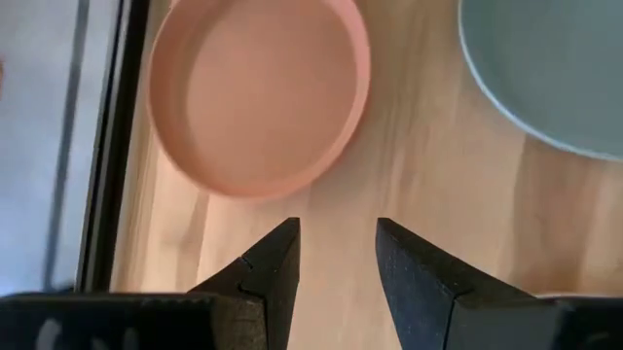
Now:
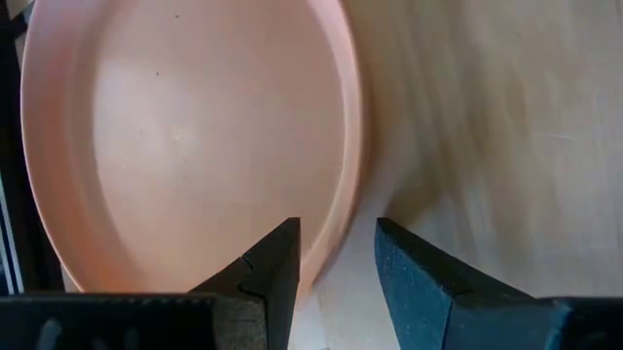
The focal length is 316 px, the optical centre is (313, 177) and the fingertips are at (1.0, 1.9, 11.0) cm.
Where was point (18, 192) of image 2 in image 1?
[125, 94]
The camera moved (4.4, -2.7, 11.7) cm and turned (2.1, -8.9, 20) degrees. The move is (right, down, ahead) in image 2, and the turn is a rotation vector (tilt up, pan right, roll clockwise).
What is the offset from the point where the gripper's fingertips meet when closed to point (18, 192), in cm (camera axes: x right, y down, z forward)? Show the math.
Match in image 1: (125, 94)
Lens distortion: small
With the camera's turn undone = (125, 94) rotated by (-2.1, 8.9, -20) degrees = (173, 167)
Shift in x = 173 - 18 = 155 px
Pixels from centre = 173 - 313 = -140 px
Depth = (focal length * move right - pixels from centre * move ahead) / shift = (316 * 4.4 - (-140) * 11.7) / 155 = (1390.4 - (-1638)) / 155 = 3028.4 / 155 = 19.5 cm
Right of the camera: about -18.4 cm
Down from the camera: about 1.0 cm
From the fingertips = (right, down, depth) - fingertips = (-18.4, 1.0, 19.5) - (1.0, 1.9, 11.0) = (-19.4, -0.9, 8.5) cm
Is that point where the fingertips would close? no
